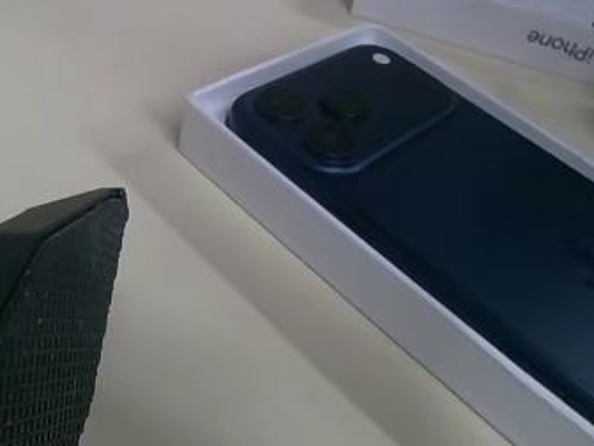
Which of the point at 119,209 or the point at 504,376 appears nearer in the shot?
the point at 119,209

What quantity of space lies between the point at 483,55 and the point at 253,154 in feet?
0.496

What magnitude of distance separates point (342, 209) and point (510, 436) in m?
0.066

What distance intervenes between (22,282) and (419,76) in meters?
0.181

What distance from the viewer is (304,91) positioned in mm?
205

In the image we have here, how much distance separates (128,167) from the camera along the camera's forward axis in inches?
7.98

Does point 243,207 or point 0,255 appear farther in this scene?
point 243,207

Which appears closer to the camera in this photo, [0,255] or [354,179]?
[0,255]

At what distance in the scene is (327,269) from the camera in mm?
181

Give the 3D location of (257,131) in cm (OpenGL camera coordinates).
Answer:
(-1.1, 2.5, -18.8)

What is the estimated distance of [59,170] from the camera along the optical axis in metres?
0.195

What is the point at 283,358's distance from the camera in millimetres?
169

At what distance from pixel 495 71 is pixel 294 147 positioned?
0.137m

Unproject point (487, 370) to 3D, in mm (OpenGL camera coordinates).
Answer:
(42, -33, -157)

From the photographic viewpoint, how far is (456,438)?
0.543ft

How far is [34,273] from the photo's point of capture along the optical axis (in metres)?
0.071

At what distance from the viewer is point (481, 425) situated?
0.554 ft

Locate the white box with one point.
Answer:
[356,245]
